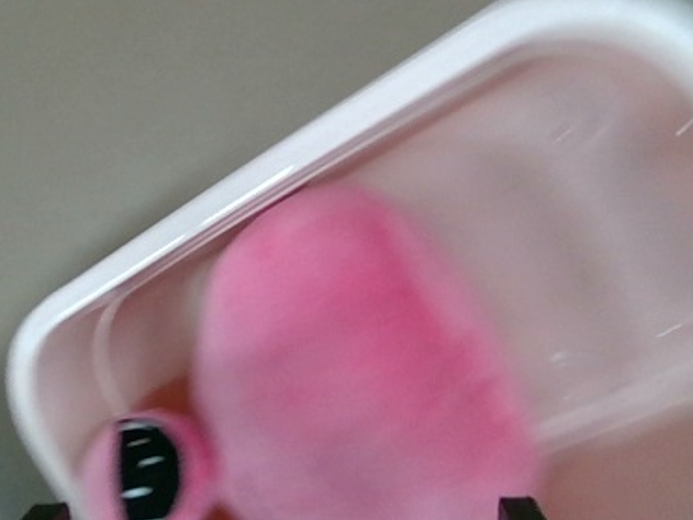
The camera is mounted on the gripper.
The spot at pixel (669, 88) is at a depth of 226 millimeters.
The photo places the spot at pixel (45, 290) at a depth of 487 millimeters.
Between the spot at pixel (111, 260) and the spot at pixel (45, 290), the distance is 224 millimeters.
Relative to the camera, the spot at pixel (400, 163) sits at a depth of 389 millimeters.
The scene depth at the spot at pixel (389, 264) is 300 millimeters.
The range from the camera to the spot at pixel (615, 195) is 361 millimeters.
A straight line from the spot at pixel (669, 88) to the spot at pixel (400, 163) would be 179 millimeters long.
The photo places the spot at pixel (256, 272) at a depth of 309 millimeters.
